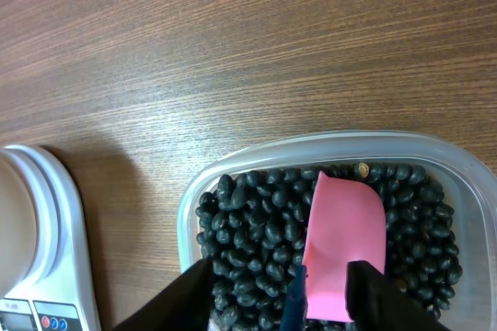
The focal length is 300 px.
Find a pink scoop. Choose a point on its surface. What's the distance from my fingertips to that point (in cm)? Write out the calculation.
Where the fingertips would meet: at (283, 274), depth ~ 9.5 cm
Pink scoop: at (345, 239), depth ~ 13.2 cm
Ahead = object depth - fingertip depth = 13.2 - 9.5 = 3.7 cm
Right of the fingertips ~ 2.7 cm
Down from the fingertips ~ -0.2 cm
Distance = sqrt(ahead**2 + right**2 + down**2) = sqrt(3.7**2 + 2.7**2 + (-0.2)**2) = 4.6 cm
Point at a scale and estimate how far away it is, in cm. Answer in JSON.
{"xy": [49, 303], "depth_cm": 29.6}
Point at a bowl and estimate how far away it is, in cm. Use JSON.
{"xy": [312, 148], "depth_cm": 14.0}
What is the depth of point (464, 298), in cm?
18.4
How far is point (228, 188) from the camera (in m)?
0.158
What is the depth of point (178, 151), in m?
0.257
